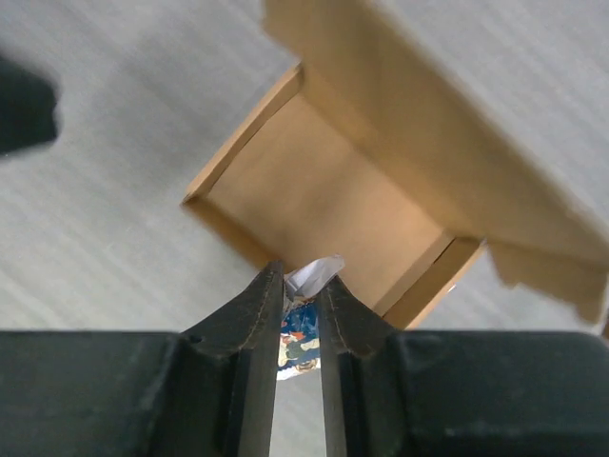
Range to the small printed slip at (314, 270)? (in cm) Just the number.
12.9
